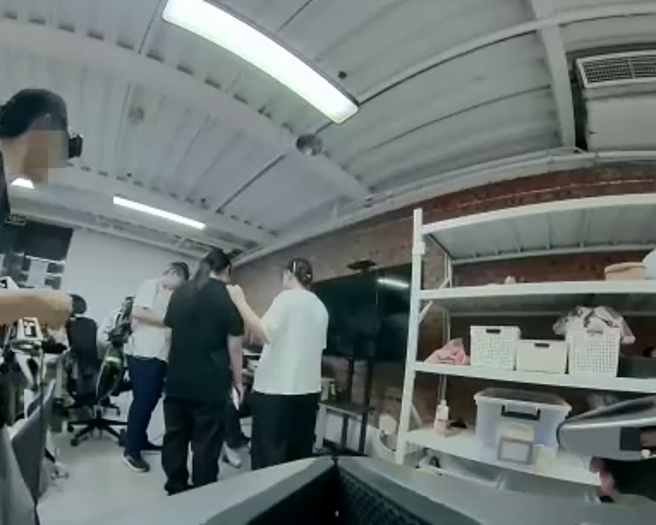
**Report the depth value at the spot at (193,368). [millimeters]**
About 1227mm

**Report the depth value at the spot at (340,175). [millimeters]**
About 2742mm

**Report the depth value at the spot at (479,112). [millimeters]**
About 1850mm

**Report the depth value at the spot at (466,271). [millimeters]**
About 1944mm

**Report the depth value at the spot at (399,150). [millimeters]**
About 2443mm

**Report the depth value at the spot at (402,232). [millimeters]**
About 2534mm

